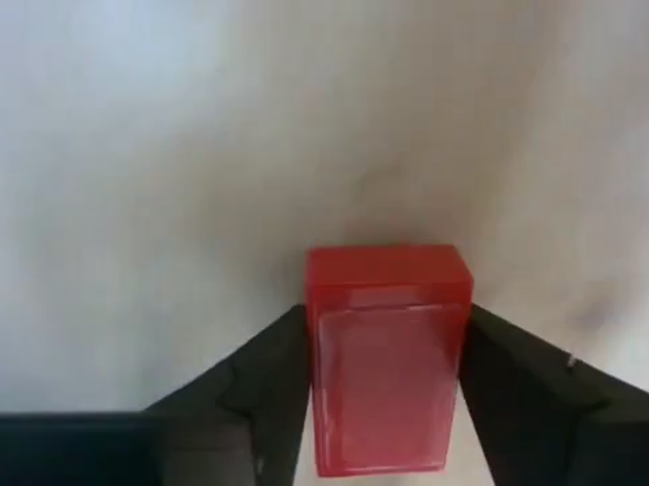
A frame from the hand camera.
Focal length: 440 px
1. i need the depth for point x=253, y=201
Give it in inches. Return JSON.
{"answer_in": 3.8}
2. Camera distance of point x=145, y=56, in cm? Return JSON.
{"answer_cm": 8.4}
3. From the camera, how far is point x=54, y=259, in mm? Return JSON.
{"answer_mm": 101}
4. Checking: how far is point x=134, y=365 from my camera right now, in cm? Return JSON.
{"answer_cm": 11.4}
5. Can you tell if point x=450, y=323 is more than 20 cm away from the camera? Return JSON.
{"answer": false}
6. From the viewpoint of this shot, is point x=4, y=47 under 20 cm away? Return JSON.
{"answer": true}
